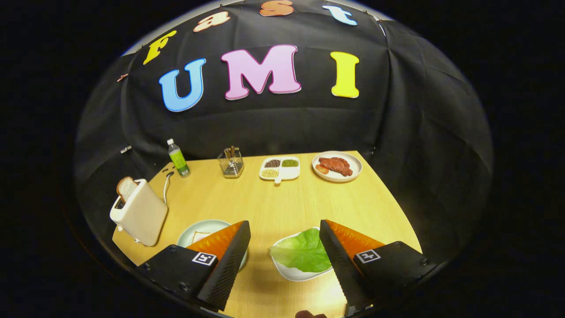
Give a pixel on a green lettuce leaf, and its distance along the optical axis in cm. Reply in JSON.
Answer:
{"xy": [302, 254], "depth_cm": 26.8}

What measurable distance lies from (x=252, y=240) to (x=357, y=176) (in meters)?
0.427

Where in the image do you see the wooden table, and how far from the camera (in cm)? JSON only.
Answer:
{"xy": [282, 198], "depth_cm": 45.6}

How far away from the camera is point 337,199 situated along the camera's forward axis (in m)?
0.426

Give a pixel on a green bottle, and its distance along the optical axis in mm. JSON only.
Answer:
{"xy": [178, 157], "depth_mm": 540}

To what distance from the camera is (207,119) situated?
0.645 metres

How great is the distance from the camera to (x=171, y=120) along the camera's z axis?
2.016 ft

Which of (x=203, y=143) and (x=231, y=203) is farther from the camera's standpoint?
(x=203, y=143)

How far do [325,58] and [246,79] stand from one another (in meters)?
0.398

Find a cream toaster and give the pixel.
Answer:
[139, 212]

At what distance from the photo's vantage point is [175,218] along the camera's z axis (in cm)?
36.7

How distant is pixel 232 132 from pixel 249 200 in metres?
0.437

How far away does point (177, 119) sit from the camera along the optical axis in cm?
61.6

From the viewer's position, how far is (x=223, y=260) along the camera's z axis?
68 mm

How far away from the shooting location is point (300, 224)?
36.3 cm

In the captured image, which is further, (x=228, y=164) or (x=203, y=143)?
(x=203, y=143)

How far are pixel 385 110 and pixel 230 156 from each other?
0.873m

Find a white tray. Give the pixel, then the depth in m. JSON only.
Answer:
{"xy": [288, 271], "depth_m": 0.230}

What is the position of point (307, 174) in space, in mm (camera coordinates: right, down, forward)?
(80, 43, 553)

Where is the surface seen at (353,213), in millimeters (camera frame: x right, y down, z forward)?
(196, 161, 370)

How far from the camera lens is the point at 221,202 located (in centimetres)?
45.2

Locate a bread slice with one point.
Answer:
[126,188]

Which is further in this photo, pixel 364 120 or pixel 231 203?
pixel 364 120
